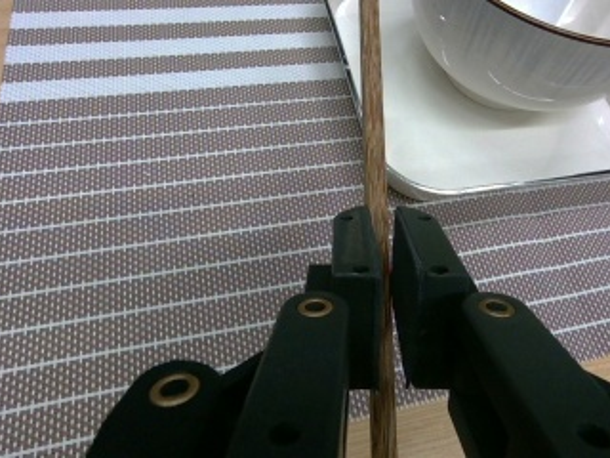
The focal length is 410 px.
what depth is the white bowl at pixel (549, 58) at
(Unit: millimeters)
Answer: 136 millimeters
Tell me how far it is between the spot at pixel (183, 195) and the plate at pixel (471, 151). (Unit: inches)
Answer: 5.1 inches
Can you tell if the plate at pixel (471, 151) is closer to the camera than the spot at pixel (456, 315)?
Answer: no
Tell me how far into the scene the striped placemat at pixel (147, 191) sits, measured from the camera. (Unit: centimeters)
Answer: 17.1 centimeters
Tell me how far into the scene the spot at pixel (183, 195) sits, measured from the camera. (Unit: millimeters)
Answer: 171 millimeters
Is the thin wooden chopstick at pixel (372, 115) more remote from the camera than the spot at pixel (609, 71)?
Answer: no
